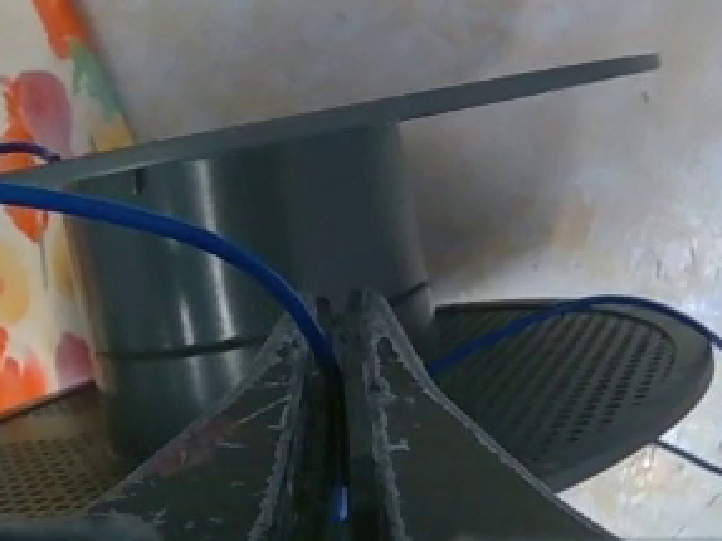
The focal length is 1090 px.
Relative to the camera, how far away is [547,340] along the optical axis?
25.0 centimetres

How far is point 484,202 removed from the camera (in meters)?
0.353

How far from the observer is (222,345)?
227 millimetres

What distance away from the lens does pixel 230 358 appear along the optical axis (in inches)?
8.92

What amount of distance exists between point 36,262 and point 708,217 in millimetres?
217

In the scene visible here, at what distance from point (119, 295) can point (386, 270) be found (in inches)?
2.24

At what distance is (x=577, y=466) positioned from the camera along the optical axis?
19.1 centimetres

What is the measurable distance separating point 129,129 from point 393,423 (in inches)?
10.89

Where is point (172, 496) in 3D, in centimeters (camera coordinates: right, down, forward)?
(-1.4, 1.6, 8.1)

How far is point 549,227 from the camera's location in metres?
0.353

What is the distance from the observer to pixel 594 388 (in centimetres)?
21.8

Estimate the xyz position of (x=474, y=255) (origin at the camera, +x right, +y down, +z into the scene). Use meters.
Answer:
(0.037, -0.006, 0.356)

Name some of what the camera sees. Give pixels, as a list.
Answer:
- cable (38, 200)

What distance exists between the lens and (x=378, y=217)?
0.761ft
